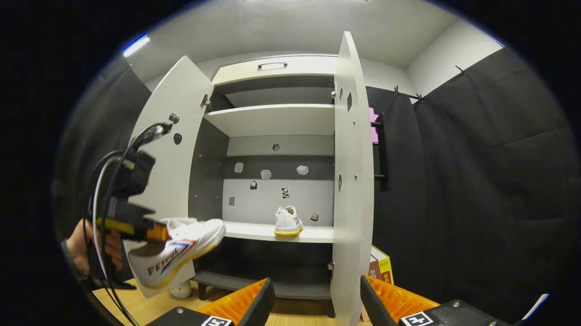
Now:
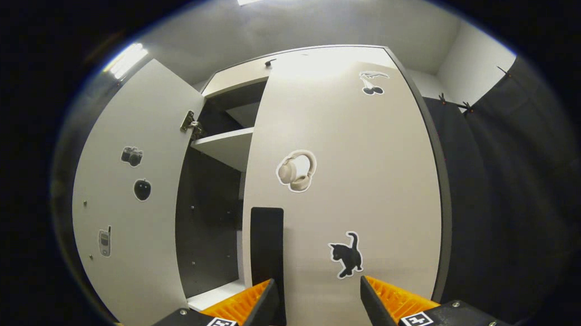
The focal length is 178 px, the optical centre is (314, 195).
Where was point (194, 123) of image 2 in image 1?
[207, 102]
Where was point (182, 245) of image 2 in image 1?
[191, 180]
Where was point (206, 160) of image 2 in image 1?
[210, 126]
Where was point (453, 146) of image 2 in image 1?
[395, 128]
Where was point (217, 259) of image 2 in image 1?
[209, 197]
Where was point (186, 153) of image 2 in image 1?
[201, 121]
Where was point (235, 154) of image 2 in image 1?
[231, 124]
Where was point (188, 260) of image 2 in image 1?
[193, 193]
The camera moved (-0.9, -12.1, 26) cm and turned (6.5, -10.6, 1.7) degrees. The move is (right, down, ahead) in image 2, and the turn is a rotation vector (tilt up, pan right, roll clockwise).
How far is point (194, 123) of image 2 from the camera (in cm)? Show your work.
In image 1: (207, 102)
Lens distortion: too large to triangulate
Depth by eye ≈ 33.4 cm
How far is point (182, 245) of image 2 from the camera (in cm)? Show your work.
In image 1: (191, 180)
Lens distortion: too large to triangulate
Depth by eye ≈ 32.7 cm
